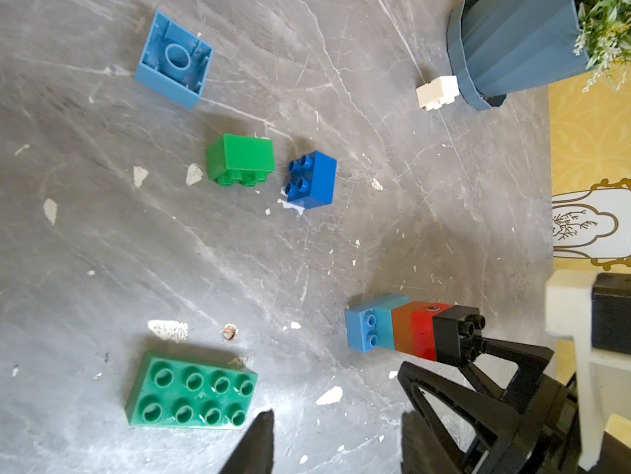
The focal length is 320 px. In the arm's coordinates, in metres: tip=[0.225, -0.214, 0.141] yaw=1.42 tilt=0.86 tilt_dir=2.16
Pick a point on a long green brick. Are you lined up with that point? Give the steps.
Long green brick: at (191, 393)
Spot straight below the gripper: (194, 349)
Offset right in the picture ≈ -0.006 m
Offset up in the picture ≈ -0.018 m
Picture right, in the arm's axes = (cos(yaw), sin(yaw)) = (cos(1.42), sin(1.42)) = (0.150, 0.989)
Picture up, in the arm's axes = (-sin(yaw), cos(yaw)) = (-0.989, 0.150)
Move = offset right × picture right + offset up × picture up = -0.006 × (0.150, 0.989) + (-0.018) × (-0.989, 0.150) = (0.017, -0.009) m
New position = tip + move = (0.225, -0.214) + (0.017, -0.009) = (0.242, -0.223) m
Length of the move = √(0.017² + (-0.009)²) = 0.019 m
Lined up (within 0.02 m)? 0.019 < 0.02, so yes
